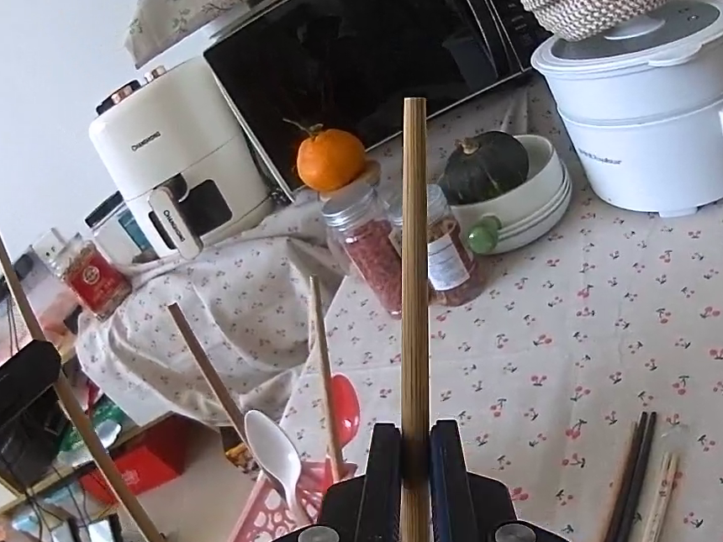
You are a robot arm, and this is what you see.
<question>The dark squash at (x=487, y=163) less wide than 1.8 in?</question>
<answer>no</answer>
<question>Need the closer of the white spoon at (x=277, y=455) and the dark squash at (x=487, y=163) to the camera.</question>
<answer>the white spoon</answer>
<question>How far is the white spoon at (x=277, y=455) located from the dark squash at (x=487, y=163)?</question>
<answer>14.7 in</answer>
